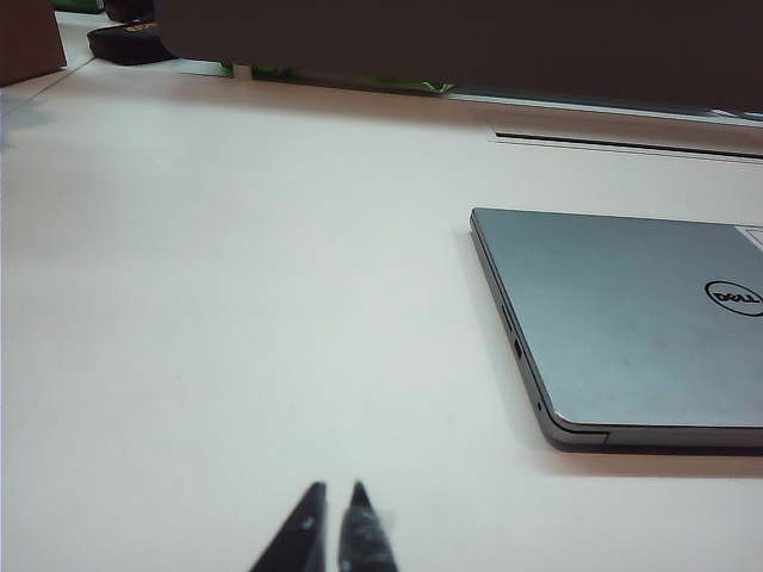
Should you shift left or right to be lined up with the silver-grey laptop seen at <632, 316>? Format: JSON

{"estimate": "right"}

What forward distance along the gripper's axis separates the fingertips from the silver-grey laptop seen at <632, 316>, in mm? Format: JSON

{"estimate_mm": 225}

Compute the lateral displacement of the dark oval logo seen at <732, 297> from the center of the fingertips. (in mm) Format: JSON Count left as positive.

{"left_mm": -237}

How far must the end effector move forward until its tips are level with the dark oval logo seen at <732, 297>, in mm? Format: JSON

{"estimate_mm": 256}

